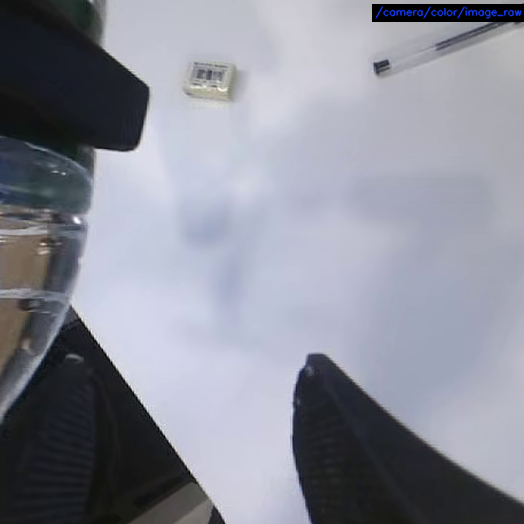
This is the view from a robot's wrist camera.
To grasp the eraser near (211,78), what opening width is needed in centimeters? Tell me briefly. The true width of the eraser near (211,78) is 2.5 cm.
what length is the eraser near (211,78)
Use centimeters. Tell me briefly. At full length, the eraser near (211,78) measures close to 3.5 cm.
